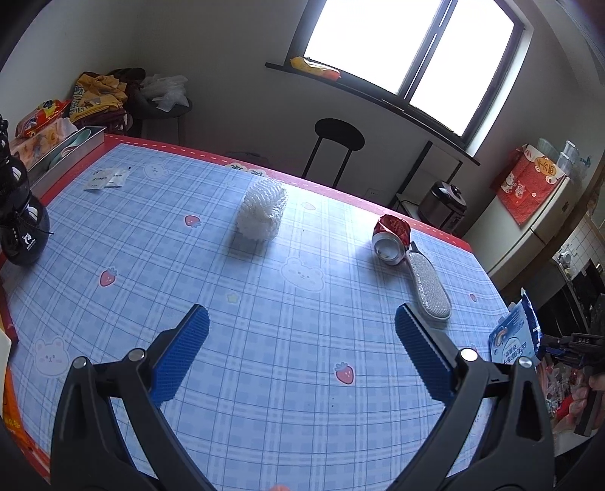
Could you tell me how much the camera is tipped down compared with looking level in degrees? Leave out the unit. 43
